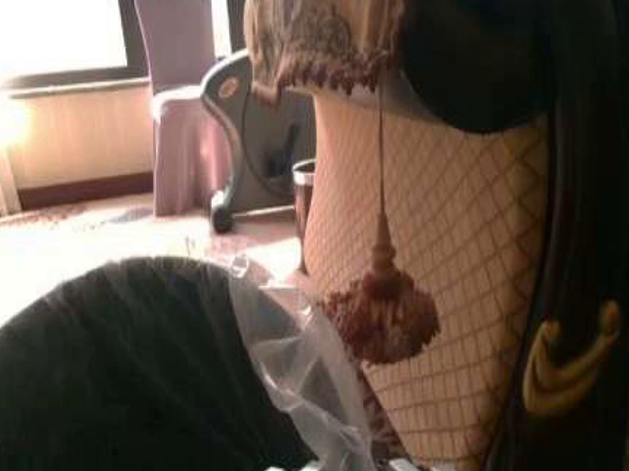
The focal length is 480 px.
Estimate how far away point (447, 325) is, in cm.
60.5
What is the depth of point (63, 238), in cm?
214.2
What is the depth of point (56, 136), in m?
2.64
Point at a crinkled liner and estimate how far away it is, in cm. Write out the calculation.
Location: (302, 365)
Edges: (273, 402), (349, 360)
Size in pixels = √((349 - 273)² + (402 - 360)²) = 87 px
True size ≈ 3.8 cm
Distance = focal length · true size / size in pixels = 480 · 3.8 / 87 = 21.0 cm
